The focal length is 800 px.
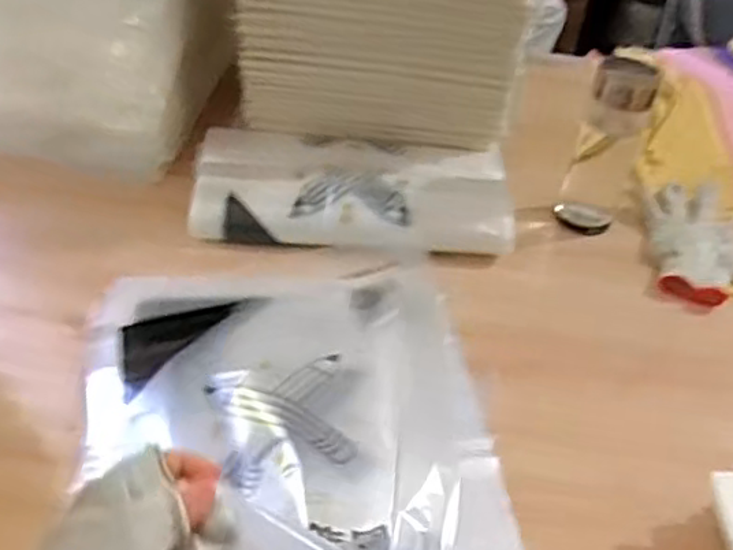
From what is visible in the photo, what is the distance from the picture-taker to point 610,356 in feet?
2.66

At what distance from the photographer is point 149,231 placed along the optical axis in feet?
3.30

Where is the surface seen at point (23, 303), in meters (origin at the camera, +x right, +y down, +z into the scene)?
(-0.415, 0.034, 0.959)

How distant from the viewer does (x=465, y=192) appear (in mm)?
860

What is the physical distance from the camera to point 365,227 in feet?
2.78

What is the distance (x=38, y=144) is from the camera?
0.89 meters

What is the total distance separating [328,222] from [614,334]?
320 mm

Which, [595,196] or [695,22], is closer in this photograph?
[595,196]

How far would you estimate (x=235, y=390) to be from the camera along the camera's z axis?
2.165 feet

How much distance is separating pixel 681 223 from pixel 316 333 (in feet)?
1.55

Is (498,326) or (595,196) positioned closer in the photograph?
(498,326)

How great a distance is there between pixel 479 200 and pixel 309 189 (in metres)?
0.18

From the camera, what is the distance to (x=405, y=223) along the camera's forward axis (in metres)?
0.84

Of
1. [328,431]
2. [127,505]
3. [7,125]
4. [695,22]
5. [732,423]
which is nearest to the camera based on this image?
[127,505]

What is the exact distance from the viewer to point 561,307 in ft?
2.78

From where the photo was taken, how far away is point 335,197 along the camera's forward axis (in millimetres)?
857

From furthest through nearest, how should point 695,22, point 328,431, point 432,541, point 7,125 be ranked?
point 695,22, point 7,125, point 328,431, point 432,541

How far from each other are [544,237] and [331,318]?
311mm

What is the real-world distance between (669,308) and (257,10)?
1.756 ft

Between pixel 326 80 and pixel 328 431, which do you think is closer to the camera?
pixel 328 431

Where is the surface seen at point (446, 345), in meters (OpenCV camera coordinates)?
(0.070, 0.062, 0.698)

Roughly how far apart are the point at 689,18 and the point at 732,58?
0.468ft

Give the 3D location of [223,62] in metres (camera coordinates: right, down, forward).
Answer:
(-0.193, -0.288, 1.074)
